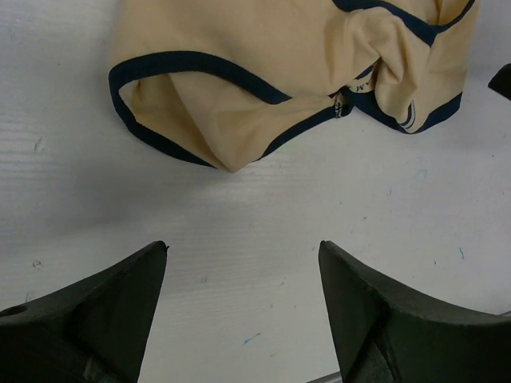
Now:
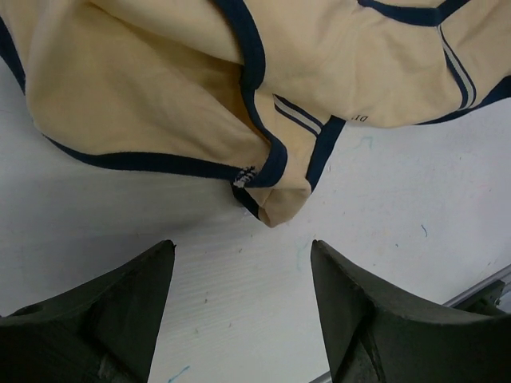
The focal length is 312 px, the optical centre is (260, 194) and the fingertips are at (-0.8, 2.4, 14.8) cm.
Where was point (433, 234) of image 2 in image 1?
[468, 257]
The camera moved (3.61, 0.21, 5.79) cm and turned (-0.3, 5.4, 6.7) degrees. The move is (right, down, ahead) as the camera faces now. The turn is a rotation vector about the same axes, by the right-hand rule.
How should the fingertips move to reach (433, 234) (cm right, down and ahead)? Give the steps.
In image 1: (468, 257)
Lens distortion: small
With the camera's turn undone = (468, 257) rotated by (0.3, -5.4, -6.7) degrees = (433, 230)
Shift in y = 230 - 234 = -4 px, too small to triangulate
Depth by eye ~ 32.5 cm
Right of the camera = (x - centre x) * depth / focal length = (433 - 260) * 32.5 / 312 = 18.0 cm
Down from the camera = (y - centre y) * depth / focal length = (234 - 194) * 32.5 / 312 = 4.2 cm
Offset = (right, down, depth) - fingertips = (18.0, 4.2, 32.5) - (-0.8, 2.4, 14.8) = (18.8, 1.8, 17.7) cm
If I closed now, would that point be between the fingertips? no
